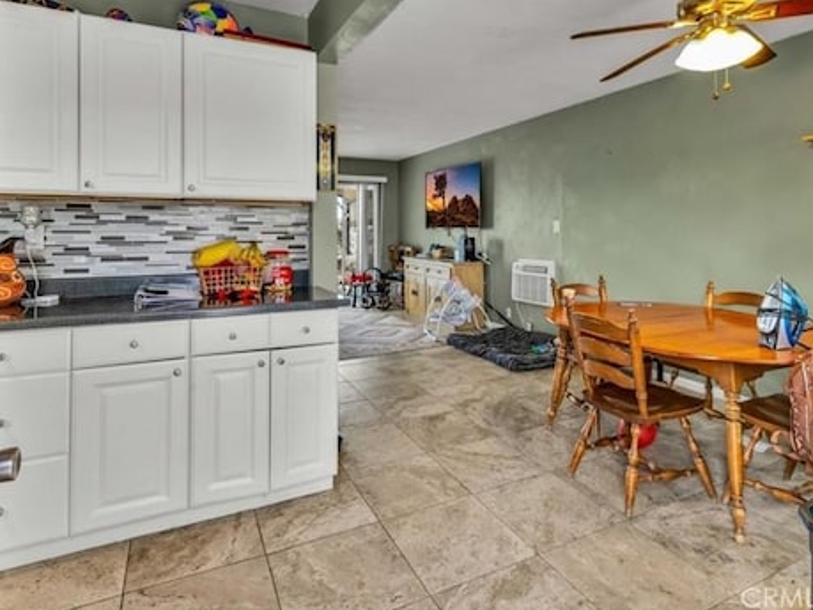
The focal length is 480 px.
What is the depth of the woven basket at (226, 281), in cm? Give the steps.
Opposite edges: (199, 283), (262, 283)
Real size ≈ 30.1 cm
Apparent size = 262 − 199 = 63 px
Distance = focal length × real size / apparent size = 480 × 30.1 / 63 = 229.3 cm
